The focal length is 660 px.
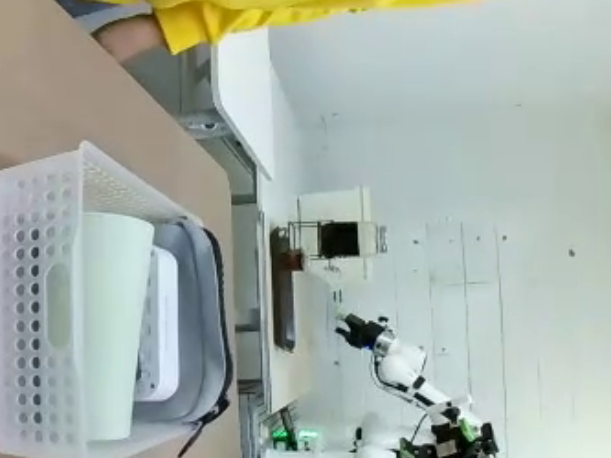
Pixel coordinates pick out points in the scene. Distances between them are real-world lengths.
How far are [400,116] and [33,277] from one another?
351.1 centimetres

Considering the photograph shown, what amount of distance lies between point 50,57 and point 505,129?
3484 millimetres

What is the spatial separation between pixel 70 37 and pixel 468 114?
11.151 ft

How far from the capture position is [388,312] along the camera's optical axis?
3.71 metres

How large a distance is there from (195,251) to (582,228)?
3386mm

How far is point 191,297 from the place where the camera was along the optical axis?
60.4 centimetres

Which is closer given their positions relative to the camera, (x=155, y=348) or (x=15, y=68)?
(x=15, y=68)

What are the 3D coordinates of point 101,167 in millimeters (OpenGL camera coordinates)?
(-144, 46, -458)

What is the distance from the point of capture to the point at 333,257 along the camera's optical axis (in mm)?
2611

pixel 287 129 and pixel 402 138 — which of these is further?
pixel 402 138

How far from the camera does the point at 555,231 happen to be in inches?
141.14

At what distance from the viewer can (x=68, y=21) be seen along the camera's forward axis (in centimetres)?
56.2

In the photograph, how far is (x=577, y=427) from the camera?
339.6cm

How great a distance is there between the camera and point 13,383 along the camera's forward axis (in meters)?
0.40

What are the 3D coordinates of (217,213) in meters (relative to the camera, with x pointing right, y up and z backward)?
(-0.143, 0.027, -1.077)

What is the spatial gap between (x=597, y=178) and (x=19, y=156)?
11.938 feet

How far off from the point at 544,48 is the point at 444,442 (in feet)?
8.27

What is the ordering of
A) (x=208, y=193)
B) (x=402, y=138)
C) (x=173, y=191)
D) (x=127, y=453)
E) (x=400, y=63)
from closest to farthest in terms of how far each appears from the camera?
1. (x=127, y=453)
2. (x=173, y=191)
3. (x=208, y=193)
4. (x=400, y=63)
5. (x=402, y=138)

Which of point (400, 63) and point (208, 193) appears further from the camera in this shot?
point (400, 63)

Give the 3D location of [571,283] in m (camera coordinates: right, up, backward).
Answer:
(1.501, -0.271, -3.529)

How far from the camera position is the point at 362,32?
290.5cm

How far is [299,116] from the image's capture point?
3837mm

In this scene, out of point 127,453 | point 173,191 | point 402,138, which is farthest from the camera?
point 402,138
